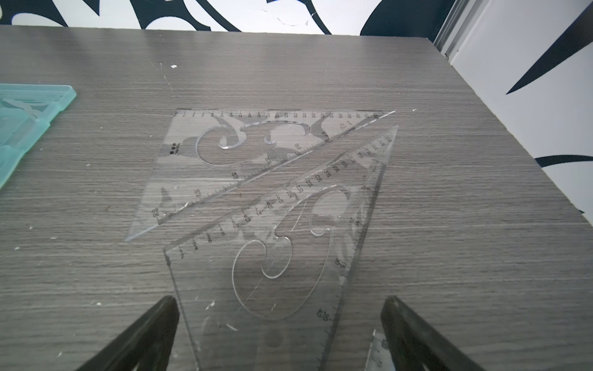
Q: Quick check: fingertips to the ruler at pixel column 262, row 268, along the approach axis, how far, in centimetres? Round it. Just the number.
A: 4
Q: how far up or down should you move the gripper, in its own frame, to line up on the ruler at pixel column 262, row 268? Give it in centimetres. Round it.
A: down by 2
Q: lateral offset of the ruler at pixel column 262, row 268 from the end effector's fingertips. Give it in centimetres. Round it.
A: left by 2
